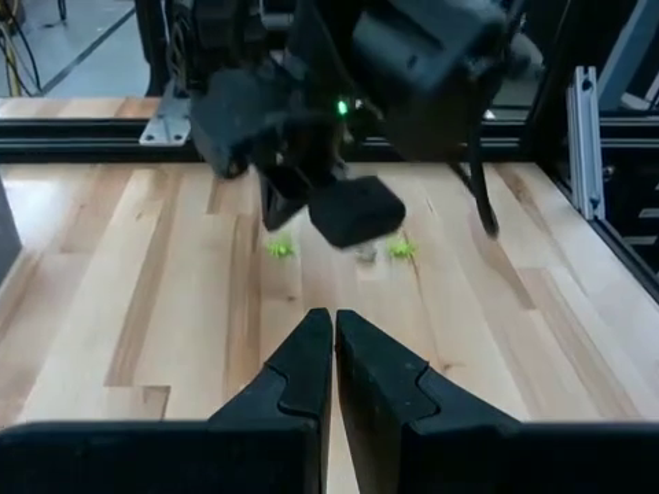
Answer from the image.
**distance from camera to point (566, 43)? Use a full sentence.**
In camera coordinates, point (566, 43) has a depth of 17.4 in.

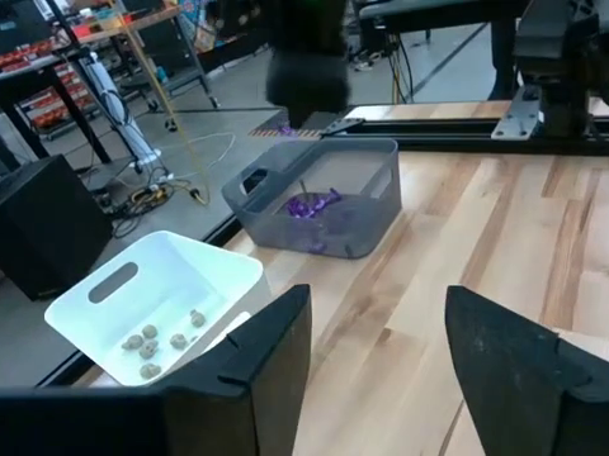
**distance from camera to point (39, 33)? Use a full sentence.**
In camera coordinates, point (39, 33) has a depth of 117.1 in.

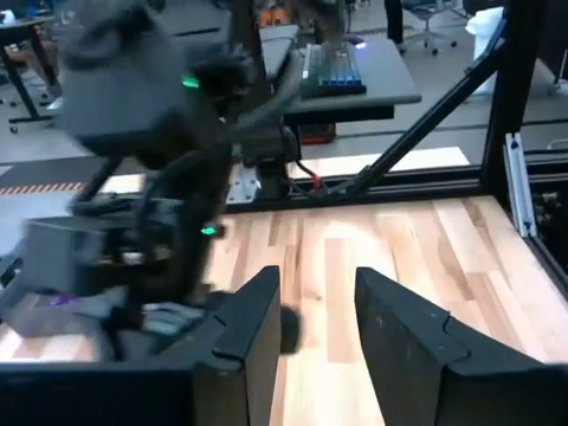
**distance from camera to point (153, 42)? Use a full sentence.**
In camera coordinates, point (153, 42) has a depth of 7.2 in.

